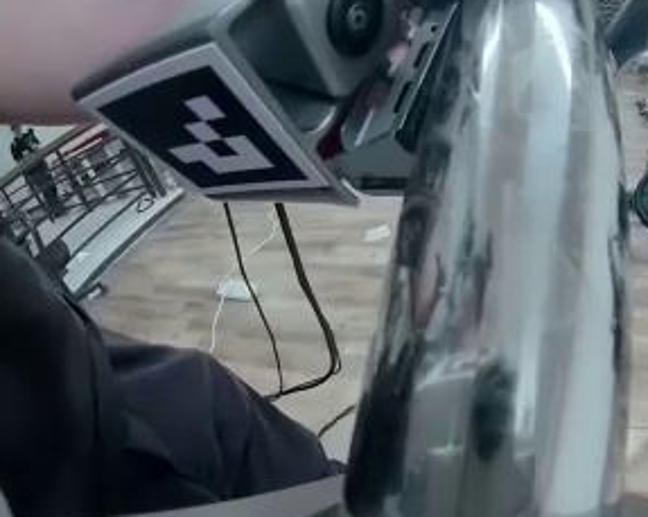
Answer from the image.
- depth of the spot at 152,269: 7.8ft
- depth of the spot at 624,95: 8.9ft
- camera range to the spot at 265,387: 4.1ft
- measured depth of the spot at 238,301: 5.7ft
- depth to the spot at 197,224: 8.8ft
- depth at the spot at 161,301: 6.6ft
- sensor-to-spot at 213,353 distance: 4.9ft
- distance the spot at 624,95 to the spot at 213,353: 14.9ft
